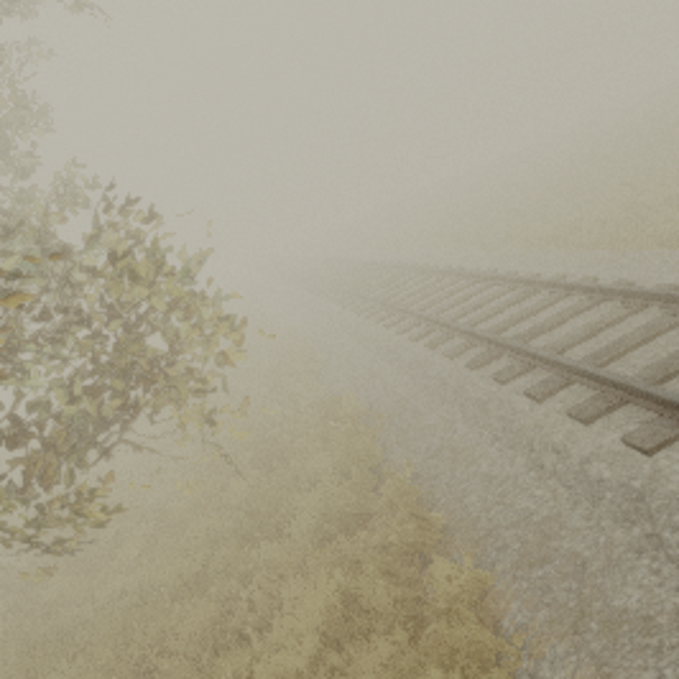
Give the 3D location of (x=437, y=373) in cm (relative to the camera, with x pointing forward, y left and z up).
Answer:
(1158, -137, -40)

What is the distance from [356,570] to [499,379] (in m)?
3.11

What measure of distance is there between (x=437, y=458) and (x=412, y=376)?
11.5 feet

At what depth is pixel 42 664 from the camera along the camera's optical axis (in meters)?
8.98

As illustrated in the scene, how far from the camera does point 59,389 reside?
750 cm

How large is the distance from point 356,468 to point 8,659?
4215 millimetres

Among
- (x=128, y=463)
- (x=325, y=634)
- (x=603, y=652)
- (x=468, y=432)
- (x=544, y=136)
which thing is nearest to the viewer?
(x=603, y=652)

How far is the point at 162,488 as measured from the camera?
47.4 feet

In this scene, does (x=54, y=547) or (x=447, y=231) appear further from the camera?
(x=447, y=231)

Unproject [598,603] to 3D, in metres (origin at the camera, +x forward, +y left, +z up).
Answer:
(5.42, -1.63, -1.61)

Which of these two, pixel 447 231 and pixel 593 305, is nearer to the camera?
pixel 593 305

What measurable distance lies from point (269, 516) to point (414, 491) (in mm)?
2521

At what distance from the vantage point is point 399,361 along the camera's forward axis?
13543 millimetres

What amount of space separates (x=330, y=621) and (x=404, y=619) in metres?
0.70

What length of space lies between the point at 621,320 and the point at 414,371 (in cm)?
357

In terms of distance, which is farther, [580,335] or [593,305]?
[593,305]

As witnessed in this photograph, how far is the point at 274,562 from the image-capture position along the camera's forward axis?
8431 mm

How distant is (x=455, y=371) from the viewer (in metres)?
11.2

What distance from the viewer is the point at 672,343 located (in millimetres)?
8390

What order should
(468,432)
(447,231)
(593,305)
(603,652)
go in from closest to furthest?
(603,652), (468,432), (593,305), (447,231)

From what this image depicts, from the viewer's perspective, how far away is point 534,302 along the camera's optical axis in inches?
495

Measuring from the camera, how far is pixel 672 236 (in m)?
13.9
